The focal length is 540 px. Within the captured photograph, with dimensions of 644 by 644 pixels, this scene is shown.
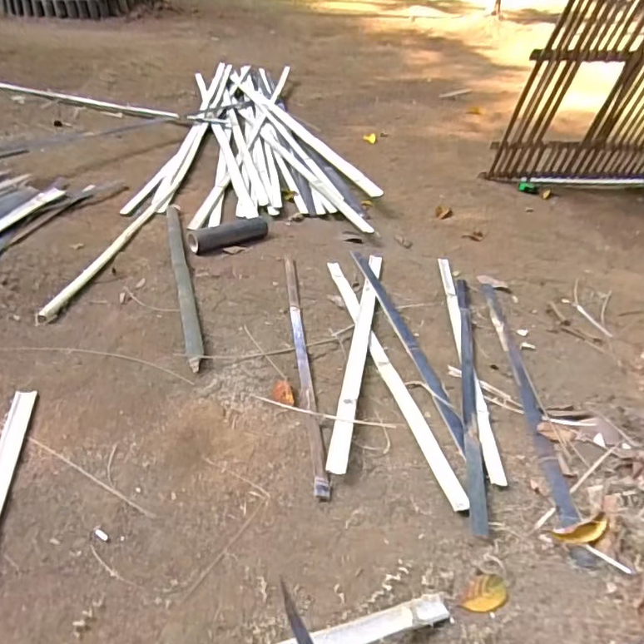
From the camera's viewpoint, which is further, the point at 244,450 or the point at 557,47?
the point at 557,47

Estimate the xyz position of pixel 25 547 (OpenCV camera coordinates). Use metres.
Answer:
(-0.472, 0.360, 0.859)

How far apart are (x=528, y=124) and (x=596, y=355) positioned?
137.3 cm

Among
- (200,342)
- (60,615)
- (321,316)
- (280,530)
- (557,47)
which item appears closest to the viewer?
(60,615)

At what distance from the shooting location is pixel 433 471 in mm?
1021

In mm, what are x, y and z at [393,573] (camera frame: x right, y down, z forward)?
(114, 397, 853)

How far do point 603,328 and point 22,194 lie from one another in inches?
73.83

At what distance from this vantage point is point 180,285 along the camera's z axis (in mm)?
1457

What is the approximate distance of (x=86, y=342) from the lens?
1.263 m

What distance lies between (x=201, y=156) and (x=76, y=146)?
21.23 inches

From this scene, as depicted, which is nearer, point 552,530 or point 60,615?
point 60,615

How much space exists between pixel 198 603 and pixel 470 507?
0.468 meters

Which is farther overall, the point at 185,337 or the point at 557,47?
the point at 557,47

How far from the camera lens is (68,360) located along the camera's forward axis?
121.0 centimetres

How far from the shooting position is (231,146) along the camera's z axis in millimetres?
2560

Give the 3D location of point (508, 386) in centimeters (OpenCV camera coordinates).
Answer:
(42.7, 14.7, 123.4)

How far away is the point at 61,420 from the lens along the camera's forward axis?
42.02 inches

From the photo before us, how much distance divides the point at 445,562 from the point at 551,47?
2019 millimetres

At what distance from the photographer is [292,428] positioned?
1091mm

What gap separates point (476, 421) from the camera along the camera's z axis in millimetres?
1117

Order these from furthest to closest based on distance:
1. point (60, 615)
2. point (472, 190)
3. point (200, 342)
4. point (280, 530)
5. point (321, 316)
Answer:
point (472, 190), point (321, 316), point (200, 342), point (280, 530), point (60, 615)

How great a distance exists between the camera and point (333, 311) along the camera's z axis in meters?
1.457

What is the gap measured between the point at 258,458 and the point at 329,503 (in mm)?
165
